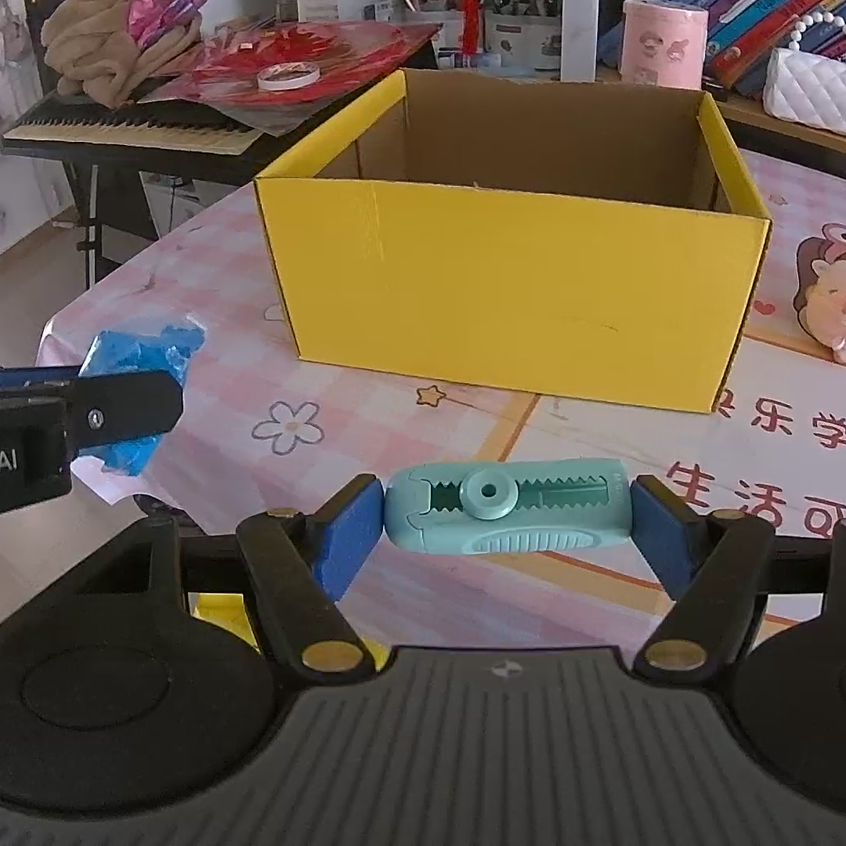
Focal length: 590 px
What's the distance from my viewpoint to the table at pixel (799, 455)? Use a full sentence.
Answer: The depth at the table at pixel (799, 455) is 28.1 centimetres.
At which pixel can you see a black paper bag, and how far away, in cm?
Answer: I can't find the black paper bag in this picture.
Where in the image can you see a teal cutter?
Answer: (509, 514)
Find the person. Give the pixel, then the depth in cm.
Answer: I can't spot any person.
